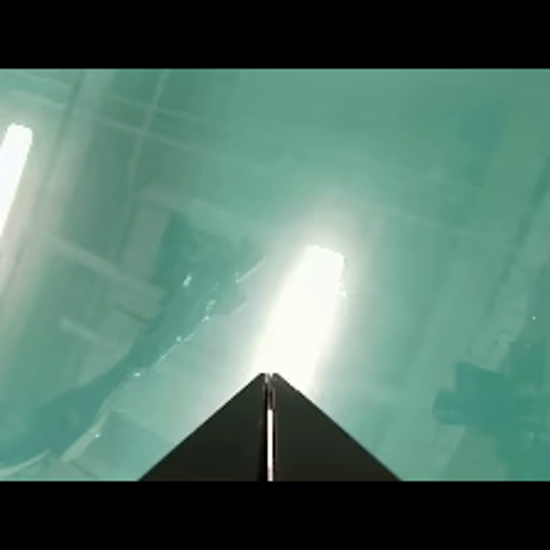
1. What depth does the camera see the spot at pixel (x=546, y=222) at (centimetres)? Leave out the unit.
35.8
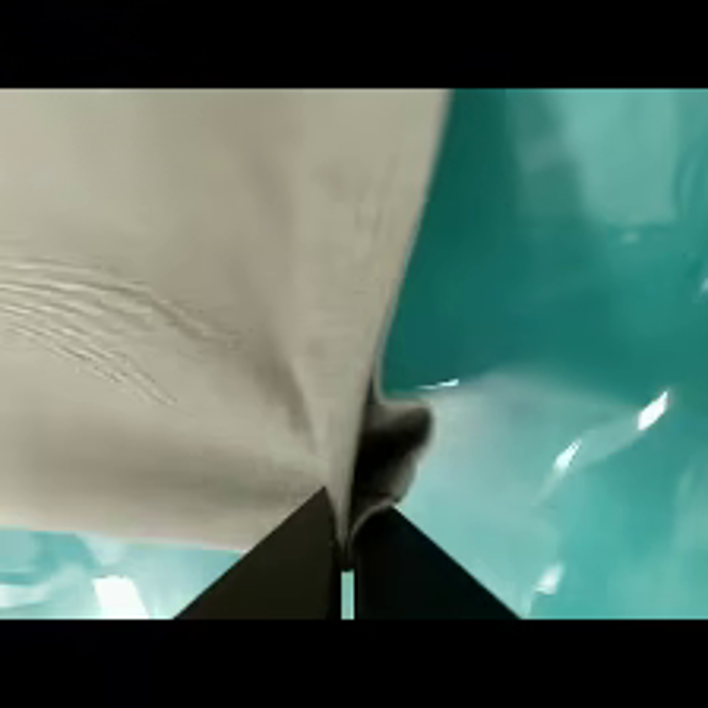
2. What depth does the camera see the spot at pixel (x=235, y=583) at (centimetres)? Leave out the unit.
11.5
